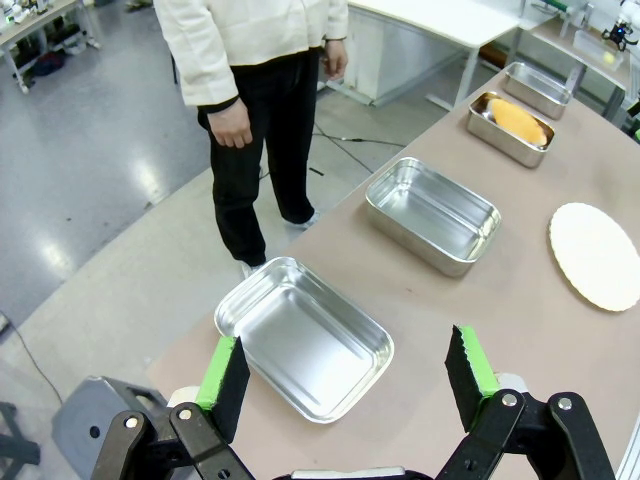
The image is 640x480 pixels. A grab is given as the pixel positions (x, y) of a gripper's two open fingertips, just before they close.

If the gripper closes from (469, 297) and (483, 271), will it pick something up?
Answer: No

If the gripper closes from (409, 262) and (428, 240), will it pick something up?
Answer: Yes

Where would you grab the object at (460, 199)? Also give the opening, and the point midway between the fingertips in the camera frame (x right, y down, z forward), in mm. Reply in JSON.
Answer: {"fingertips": [[466, 248], [488, 264]], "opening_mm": 40, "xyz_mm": [225, 16, 485]}

